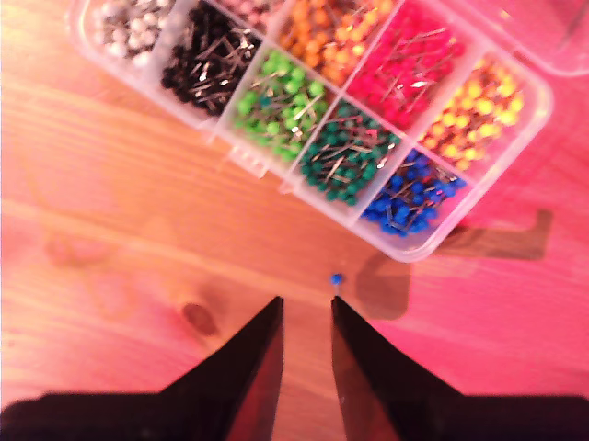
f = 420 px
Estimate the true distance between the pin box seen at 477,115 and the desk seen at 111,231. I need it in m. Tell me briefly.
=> About 0.133 m.
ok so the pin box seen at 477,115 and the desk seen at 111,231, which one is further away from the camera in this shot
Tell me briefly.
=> The desk, it's more distant.
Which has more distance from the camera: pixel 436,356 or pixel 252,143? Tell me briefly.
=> Pixel 436,356 sits farther back.
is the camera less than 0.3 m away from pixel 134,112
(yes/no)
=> yes
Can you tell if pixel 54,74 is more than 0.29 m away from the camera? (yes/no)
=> no
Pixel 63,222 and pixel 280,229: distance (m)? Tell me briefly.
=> ~0.083 m
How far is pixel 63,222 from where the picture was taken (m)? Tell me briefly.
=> Maybe 0.159 m.
